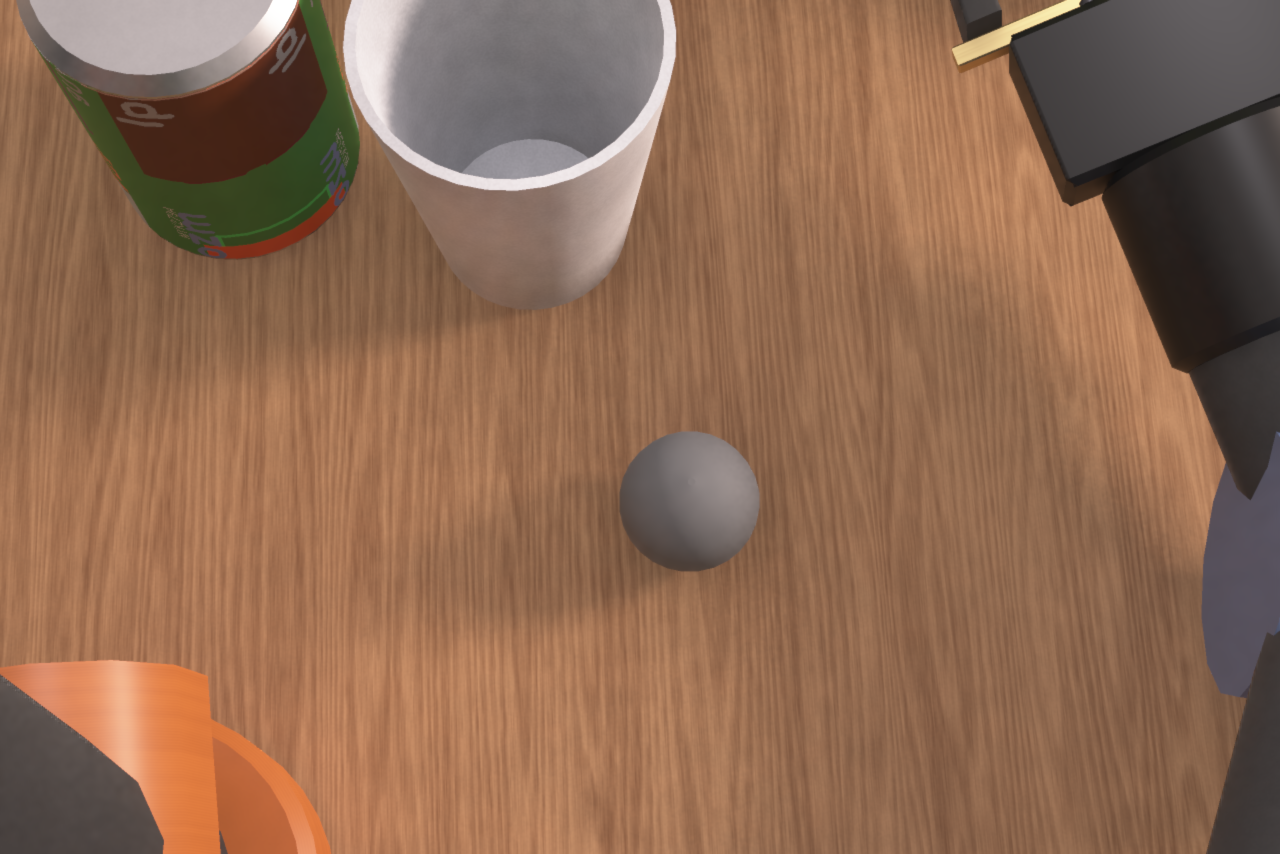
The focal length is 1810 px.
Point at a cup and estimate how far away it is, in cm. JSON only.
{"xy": [516, 124], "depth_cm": 55.6}
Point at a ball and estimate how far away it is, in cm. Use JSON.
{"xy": [689, 501], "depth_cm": 49.1}
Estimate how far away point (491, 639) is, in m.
0.52
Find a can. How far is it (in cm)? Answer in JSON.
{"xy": [209, 113], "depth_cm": 46.6}
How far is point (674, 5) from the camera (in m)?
0.58
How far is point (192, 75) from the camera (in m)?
0.45
